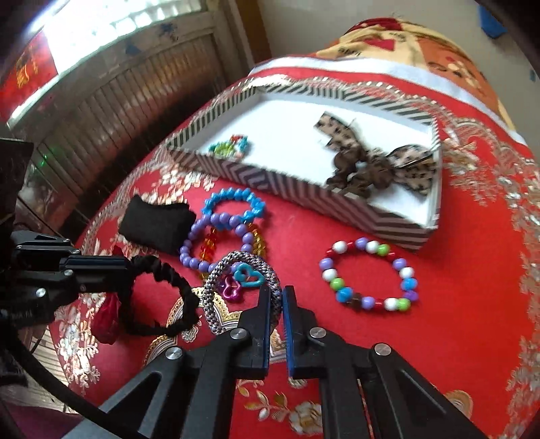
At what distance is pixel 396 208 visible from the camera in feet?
0.548

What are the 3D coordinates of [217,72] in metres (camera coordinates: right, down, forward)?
(-0.177, -0.548, 0.504)

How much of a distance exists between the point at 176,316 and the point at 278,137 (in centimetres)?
24.5

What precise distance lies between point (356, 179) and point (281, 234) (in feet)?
0.280

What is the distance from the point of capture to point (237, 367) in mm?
66

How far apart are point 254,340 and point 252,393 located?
0.252 ft

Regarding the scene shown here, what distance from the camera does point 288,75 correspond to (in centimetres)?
34.0

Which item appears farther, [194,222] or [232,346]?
[194,222]

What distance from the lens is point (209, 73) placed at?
0.481 metres

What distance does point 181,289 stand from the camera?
0.140 meters

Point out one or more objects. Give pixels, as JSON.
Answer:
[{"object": "multicolour bead bracelet", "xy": [370, 279]}, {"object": "orange bead strand", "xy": [211, 248]}, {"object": "silver braided hair tie", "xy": [216, 297]}]

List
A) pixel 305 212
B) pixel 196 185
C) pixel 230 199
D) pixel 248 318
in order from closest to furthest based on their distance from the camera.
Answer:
pixel 248 318
pixel 305 212
pixel 230 199
pixel 196 185

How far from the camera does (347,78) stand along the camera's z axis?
28.9 centimetres

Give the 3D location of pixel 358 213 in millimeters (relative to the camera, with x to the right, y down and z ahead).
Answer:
(66, -20, 149)

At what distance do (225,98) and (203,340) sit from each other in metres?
0.477

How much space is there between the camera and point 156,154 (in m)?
0.330

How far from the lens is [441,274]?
0.128m

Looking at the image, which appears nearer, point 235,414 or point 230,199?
point 235,414
